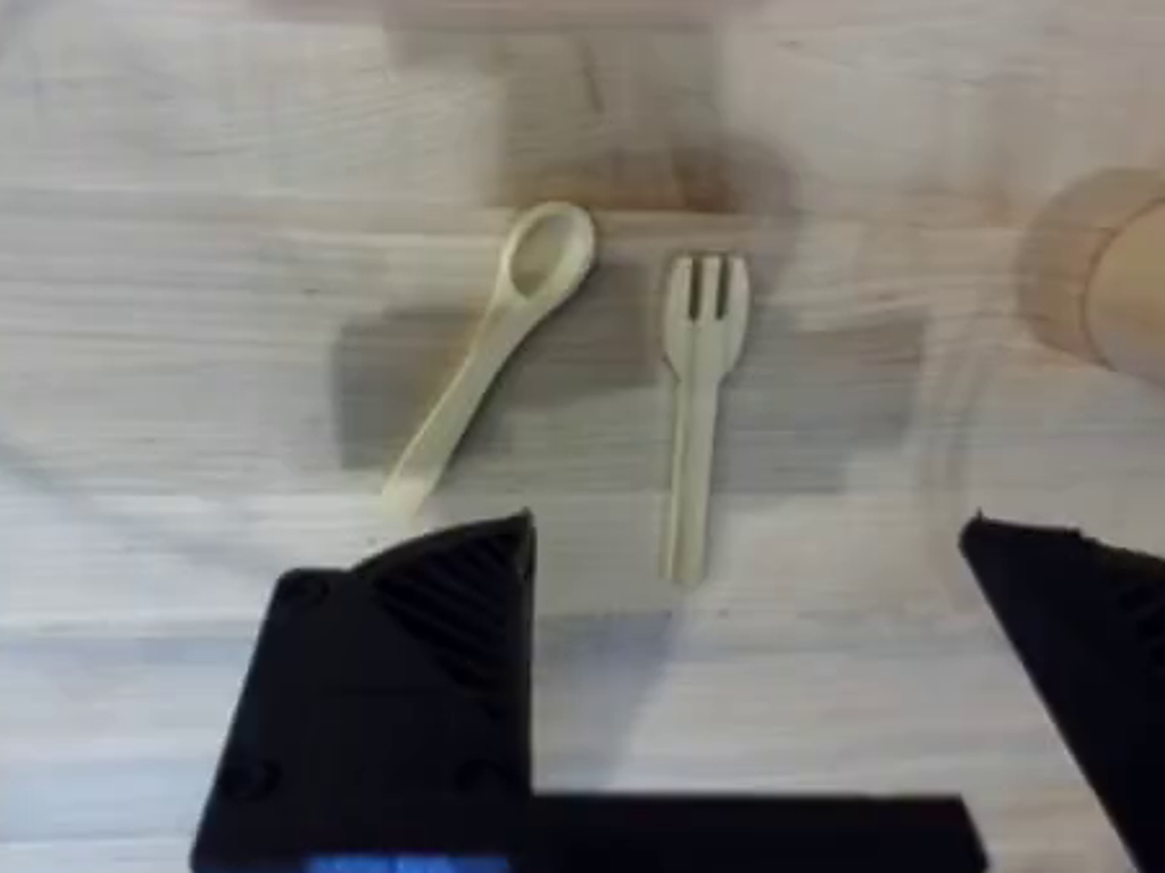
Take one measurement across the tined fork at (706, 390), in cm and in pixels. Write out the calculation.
Real size ~ 10.4 cm
Opposite edges: (706, 251), (706, 556)
Size in the image = 556 - 251 = 305 px
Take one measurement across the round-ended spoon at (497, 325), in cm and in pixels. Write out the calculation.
Real size ~ 10.7 cm
Opposite edges: (382, 490), (581, 206)
Size in the image = sqrt((581 - 382)**2 + (490 - 206)**2) = 347 px
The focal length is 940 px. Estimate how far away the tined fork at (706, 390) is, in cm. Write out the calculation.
Depth = focal length * real size / size in the image = 940 * 10.4 / 305 = 32.1 cm
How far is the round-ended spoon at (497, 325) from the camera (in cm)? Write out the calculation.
Depth = focal length * real size / size in the image = 940 * 10.7 / 347 = 29.0 cm
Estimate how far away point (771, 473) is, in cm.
31.7
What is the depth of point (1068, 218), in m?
0.295
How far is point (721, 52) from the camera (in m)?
0.265
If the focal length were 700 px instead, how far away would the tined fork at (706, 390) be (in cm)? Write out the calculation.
Depth = focal length * real size / size in the image = 700 * 10.4 / 305 = 23.9 cm
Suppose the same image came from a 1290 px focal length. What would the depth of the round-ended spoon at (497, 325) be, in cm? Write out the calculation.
Depth = focal length * real size / size in the image = 1290 * 10.7 / 347 = 39.8 cm
